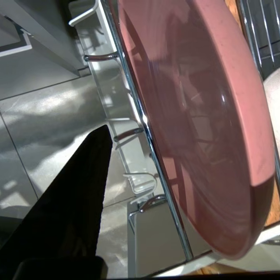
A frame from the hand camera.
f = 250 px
I want to know how far the point at (x=33, y=134) is from the camera. -> The point at (x=33, y=134) appears at a camera distance of 76.9 centimetres.
farther from camera: the point at (x=165, y=258) than the point at (x=88, y=100)? Answer yes or no. -> No
quick q: the point at (x=277, y=259) farther from cam than the point at (x=120, y=242)? Answer yes or no. -> No
